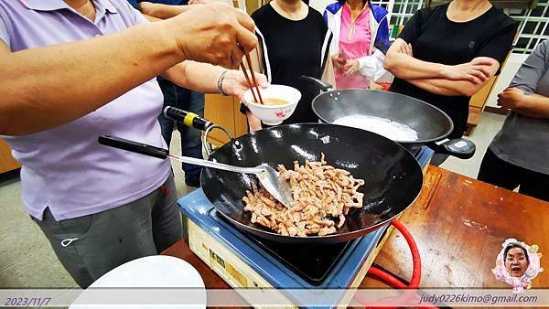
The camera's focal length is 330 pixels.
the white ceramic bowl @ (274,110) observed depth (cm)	76.1
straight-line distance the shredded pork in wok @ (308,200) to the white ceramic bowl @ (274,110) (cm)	23.3
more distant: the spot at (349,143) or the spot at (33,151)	spot at (349,143)
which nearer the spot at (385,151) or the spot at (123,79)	spot at (123,79)
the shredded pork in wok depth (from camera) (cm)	65.1
